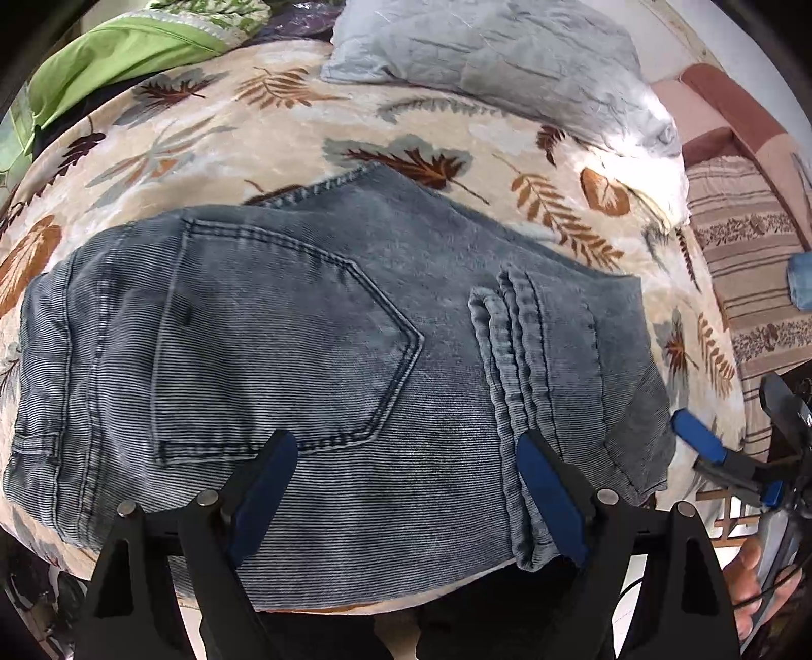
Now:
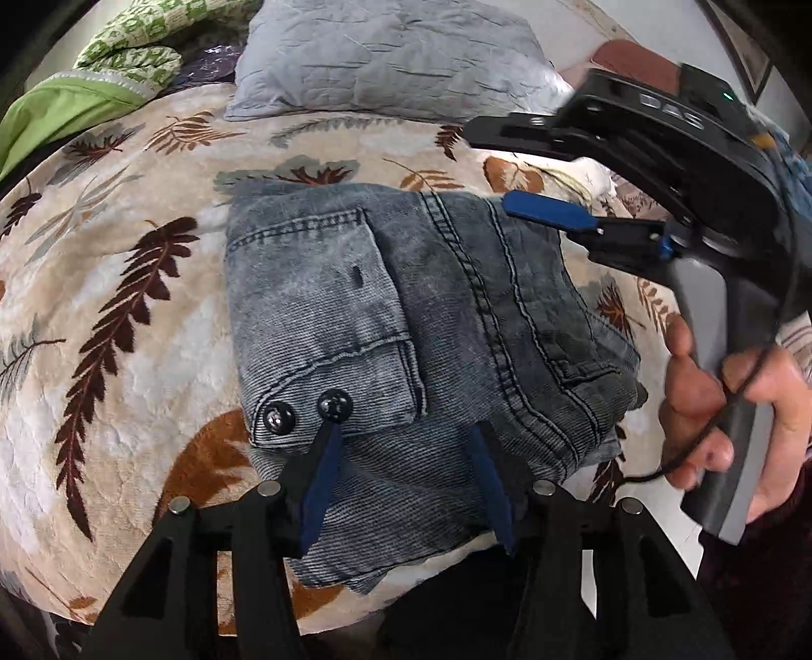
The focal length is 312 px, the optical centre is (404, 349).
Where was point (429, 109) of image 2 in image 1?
[532, 107]
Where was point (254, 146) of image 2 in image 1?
[360, 115]
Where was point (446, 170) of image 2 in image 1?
[549, 176]
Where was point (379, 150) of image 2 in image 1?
[488, 143]
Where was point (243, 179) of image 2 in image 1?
[356, 152]
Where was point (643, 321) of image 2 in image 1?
[697, 360]
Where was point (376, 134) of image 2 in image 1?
[483, 124]
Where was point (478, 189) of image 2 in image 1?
[577, 203]
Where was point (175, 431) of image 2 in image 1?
hidden
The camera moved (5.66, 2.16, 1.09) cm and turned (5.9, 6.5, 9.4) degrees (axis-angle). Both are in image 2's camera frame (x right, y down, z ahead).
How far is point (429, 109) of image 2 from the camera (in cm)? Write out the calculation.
Match in image 1: (532, 107)
Lens distortion: too large to triangulate
Estimated depth ≈ 39.6 cm
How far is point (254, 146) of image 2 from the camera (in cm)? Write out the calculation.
Match in image 1: (360, 115)
Lens distortion: too large to triangulate
Estimated depth ≈ 27.6 cm
